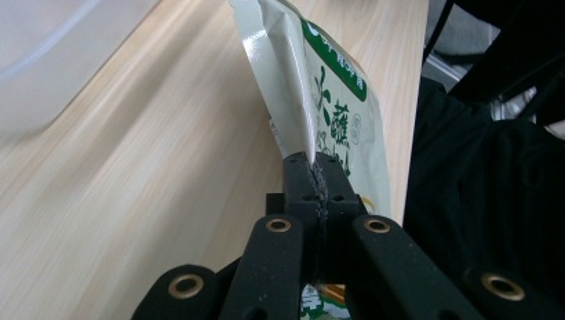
<question>How far into the scene is the spot at (x=291, y=33), counting from the camera? Roughly is fine. Tell me briefly.</question>
<answer>The spot at (x=291, y=33) has a depth from the camera of 104 mm.</answer>
<question>Give me the range from the camera to the spot at (x=498, y=291). Roughly is fine. Tell me briefly.</question>
<answer>The spot at (x=498, y=291) sits 54 mm from the camera.</answer>
<question>What's the 3D distance the spot at (x=499, y=243) to the spot at (x=298, y=88)? Roughly is fine. Tell me briefly.</question>
<answer>Going straight from the spot at (x=499, y=243) to the spot at (x=298, y=88) covers 259 mm.</answer>
<question>Taking depth into account, what's the distance between the spot at (x=83, y=148) and the spot at (x=37, y=72)? Roughly is fine. Tell me briefly.</question>
<answer>A string stretched from the spot at (x=83, y=148) to the spot at (x=37, y=72) would measure 44 mm.</answer>
<question>Tell me how far into the scene the spot at (x=32, y=60) sits, measured from the camera. Roughly is fine. Tell me briefly.</question>
<answer>The distance from the camera to the spot at (x=32, y=60) is 99 mm.</answer>
<question>Tell me if the spot at (x=83, y=148) is farther away than the spot at (x=298, y=88). Reply YES or NO.</question>
<answer>YES</answer>
<question>Range to the spot at (x=37, y=72)? Roughly is fine. Tell me briefly.</question>
<answer>The spot at (x=37, y=72) lies at roughly 106 mm from the camera.</answer>
